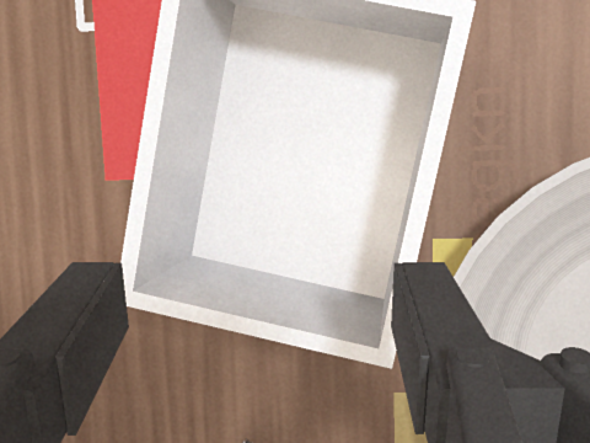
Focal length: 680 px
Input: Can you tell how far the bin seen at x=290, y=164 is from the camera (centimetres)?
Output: 22.5
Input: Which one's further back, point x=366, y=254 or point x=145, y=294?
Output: point x=366, y=254
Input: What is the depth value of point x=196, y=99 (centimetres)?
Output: 20.2
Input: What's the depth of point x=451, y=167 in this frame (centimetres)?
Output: 22.0
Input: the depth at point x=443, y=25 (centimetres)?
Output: 17.7
